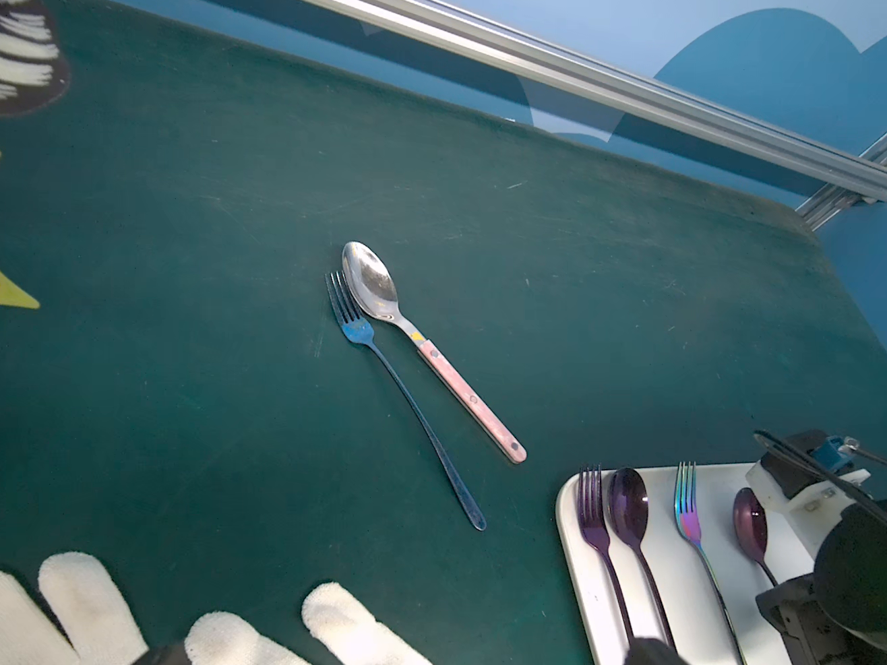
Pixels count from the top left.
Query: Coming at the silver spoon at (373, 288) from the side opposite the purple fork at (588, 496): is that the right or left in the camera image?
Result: left
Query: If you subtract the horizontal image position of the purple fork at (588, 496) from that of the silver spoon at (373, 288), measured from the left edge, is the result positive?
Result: no
